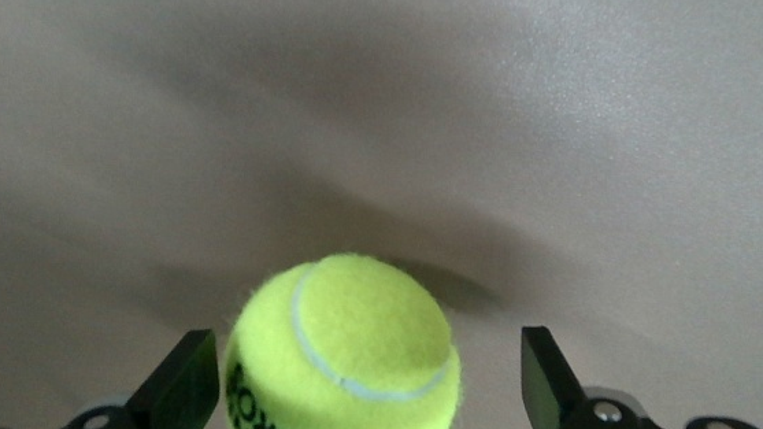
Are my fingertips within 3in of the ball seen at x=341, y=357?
yes
